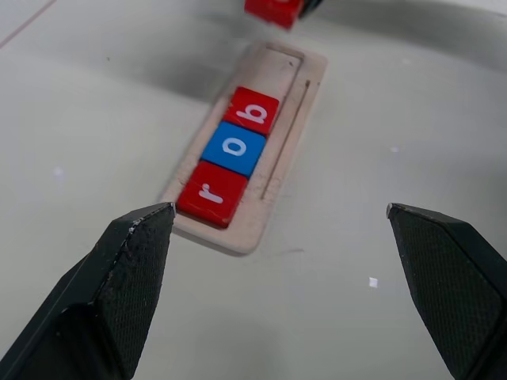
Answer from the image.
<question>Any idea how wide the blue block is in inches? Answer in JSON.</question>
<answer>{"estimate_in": 1.2}</answer>
